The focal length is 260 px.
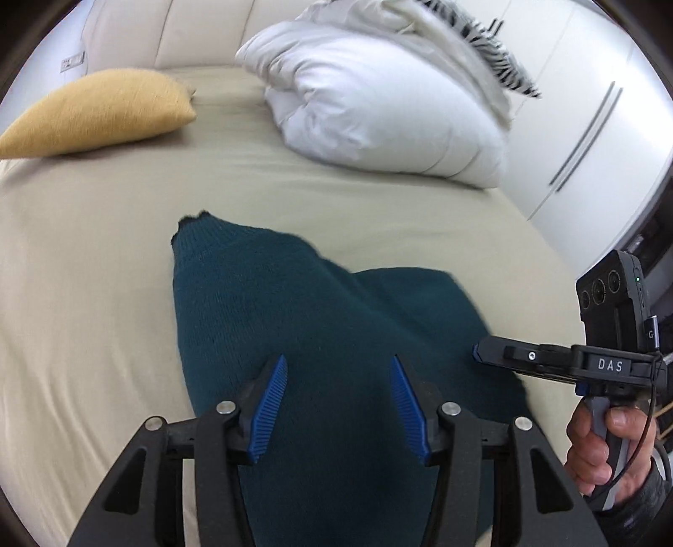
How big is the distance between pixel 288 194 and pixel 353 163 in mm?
130

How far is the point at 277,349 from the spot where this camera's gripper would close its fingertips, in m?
0.037

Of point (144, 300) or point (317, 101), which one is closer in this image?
point (144, 300)

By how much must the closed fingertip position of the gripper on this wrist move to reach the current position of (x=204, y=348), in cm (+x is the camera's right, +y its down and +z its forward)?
(-8.0, 0.0, 0.9)

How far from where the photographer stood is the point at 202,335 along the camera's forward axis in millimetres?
143

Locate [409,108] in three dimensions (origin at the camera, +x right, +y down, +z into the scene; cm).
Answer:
(10.3, -25.8, 28.8)

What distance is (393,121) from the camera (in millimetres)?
294

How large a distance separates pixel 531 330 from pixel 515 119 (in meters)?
1.584

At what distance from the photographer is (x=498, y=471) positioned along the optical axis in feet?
0.185

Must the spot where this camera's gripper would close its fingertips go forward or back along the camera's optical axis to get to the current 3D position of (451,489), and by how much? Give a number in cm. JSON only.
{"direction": "back", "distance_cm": 8.9}

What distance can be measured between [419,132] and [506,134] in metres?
0.428

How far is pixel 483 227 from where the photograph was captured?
0.447 meters

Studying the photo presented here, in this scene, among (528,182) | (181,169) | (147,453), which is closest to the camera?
(147,453)

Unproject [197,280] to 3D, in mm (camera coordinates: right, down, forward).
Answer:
(-97, -7, 162)

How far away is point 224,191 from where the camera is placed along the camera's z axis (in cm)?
25.1

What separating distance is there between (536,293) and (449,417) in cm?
47.3

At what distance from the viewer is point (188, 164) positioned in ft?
0.864

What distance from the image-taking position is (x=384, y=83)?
0.855 feet

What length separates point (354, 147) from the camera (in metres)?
0.318

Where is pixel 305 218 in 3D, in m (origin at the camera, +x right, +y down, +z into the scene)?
(-0.032, -0.076, 0.263)

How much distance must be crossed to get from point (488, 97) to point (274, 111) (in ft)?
1.571

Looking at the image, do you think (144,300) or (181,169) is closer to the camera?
(144,300)

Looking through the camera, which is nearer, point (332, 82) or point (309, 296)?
point (309, 296)

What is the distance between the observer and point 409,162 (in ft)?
1.233

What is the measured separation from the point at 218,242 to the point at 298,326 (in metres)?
0.091

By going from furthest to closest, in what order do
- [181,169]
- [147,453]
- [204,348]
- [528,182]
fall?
1. [528,182]
2. [181,169]
3. [204,348]
4. [147,453]

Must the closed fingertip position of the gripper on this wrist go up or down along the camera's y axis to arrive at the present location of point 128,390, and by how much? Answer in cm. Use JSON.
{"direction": "down", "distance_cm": 2.8}
